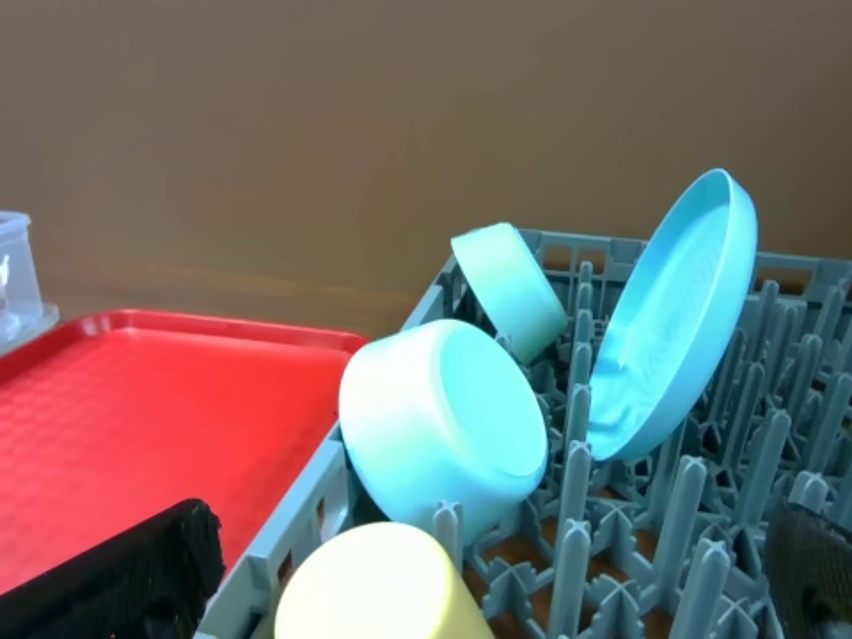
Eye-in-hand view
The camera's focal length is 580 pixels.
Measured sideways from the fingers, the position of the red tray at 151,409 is 260 mm to the left.
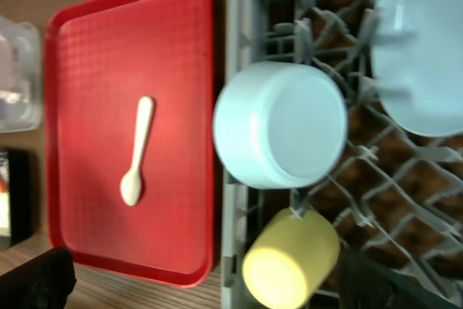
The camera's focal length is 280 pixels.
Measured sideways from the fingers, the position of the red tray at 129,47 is 110 mm to the left.
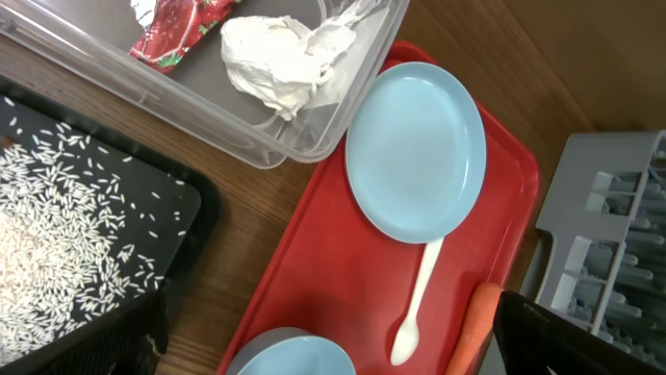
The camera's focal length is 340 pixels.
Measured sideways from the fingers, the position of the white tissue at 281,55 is 37 mm to the left.
